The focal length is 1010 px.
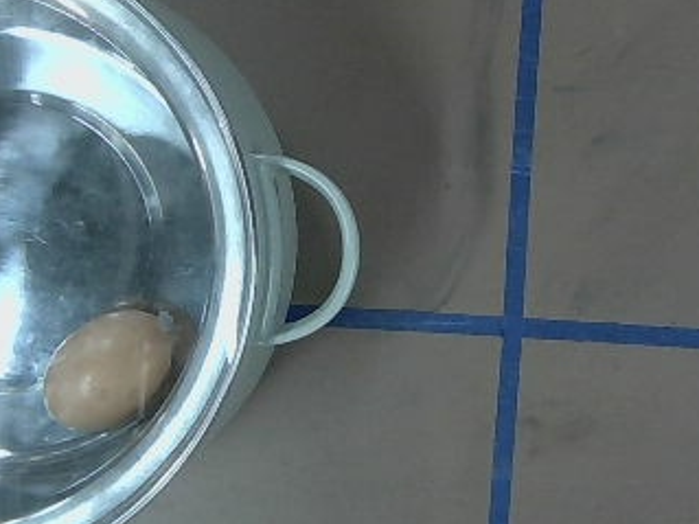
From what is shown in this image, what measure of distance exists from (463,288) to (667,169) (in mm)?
117

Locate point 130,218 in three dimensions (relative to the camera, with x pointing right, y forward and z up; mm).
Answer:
(-95, 448, 19)

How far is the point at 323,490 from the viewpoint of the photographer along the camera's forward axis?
0.509 meters

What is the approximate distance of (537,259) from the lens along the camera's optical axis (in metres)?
0.496

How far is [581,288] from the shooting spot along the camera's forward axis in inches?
19.50

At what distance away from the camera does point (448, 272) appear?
0.498 m

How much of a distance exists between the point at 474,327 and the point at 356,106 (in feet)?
0.406

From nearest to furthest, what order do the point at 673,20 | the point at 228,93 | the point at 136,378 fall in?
the point at 228,93, the point at 136,378, the point at 673,20

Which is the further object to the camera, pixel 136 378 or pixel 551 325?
pixel 551 325

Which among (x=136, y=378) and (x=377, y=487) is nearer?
(x=136, y=378)

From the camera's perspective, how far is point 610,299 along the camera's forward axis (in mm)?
495

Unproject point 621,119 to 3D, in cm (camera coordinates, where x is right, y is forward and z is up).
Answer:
(13.4, 48.9, 7.0)

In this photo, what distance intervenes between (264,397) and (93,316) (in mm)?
104

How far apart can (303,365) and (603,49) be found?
21.5 centimetres

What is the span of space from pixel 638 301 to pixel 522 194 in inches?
3.09

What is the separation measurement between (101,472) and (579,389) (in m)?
0.233

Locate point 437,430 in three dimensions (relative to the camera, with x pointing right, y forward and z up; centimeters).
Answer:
(4.3, 50.4, -8.3)

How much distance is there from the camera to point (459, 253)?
49.7 centimetres

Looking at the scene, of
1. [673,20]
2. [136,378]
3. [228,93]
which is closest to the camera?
[228,93]

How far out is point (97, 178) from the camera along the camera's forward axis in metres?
0.447

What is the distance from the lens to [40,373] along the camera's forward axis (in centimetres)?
43.6

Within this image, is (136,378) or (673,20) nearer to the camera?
(136,378)

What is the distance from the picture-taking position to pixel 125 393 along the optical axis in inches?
16.28
